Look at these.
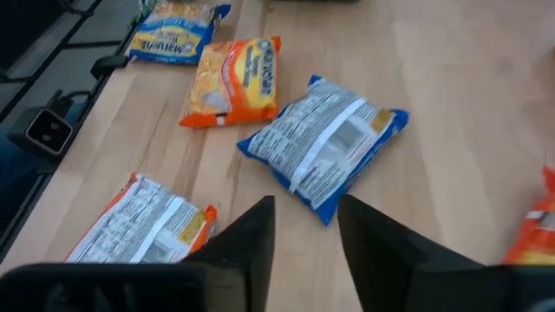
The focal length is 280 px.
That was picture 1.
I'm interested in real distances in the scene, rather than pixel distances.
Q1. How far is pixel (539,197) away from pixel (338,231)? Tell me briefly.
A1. Straight line: 17.5 centimetres.

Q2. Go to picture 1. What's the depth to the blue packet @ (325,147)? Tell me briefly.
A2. 24.7 centimetres from the camera.

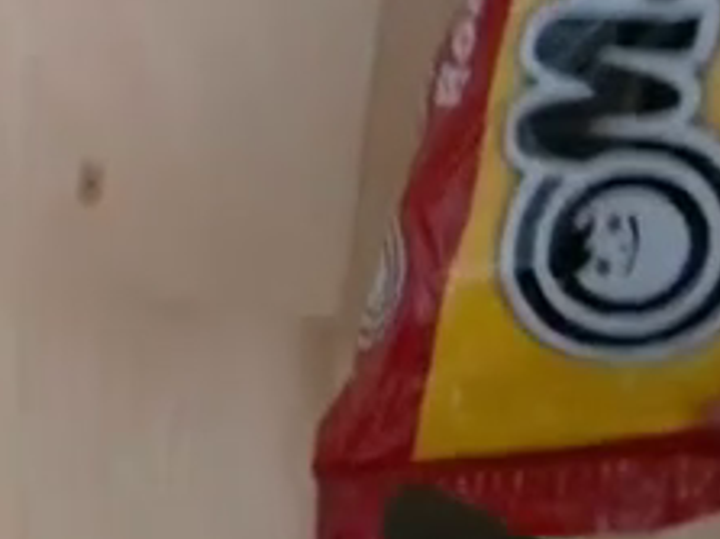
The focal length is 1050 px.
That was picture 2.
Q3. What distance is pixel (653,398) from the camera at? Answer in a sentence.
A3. It's roughly 11.4 centimetres from the lens.

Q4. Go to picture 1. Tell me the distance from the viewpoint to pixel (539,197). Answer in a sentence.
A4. That's 23.9 centimetres.

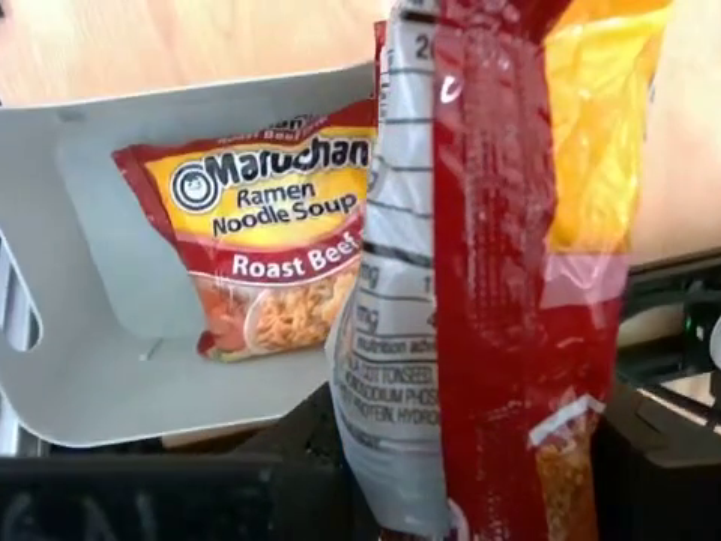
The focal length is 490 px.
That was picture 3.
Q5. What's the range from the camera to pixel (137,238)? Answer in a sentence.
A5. I'd say 26.7 centimetres.

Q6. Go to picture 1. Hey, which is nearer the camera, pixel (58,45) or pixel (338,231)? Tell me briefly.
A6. pixel (338,231)

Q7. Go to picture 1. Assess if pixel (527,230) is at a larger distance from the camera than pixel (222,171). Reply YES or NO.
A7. NO

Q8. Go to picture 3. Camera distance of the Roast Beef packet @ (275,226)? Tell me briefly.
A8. About 22.3 centimetres from the camera.

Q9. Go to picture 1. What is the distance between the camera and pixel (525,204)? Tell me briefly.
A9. Depth: 23.8 centimetres.

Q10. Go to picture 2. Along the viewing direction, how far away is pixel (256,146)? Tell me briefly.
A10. 14.5 centimetres from the camera.

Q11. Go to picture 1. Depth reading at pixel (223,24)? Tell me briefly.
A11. Close to 45.0 centimetres.

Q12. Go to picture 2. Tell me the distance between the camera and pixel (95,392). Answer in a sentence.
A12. It's about 15.1 centimetres away.

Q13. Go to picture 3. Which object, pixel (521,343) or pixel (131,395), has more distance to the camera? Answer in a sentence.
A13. Pixel (131,395) is the more distant one.

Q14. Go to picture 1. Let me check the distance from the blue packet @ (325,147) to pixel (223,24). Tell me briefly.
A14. Around 31.7 centimetres, point to point.

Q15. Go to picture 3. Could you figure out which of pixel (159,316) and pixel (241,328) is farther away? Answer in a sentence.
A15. That would be pixel (159,316).

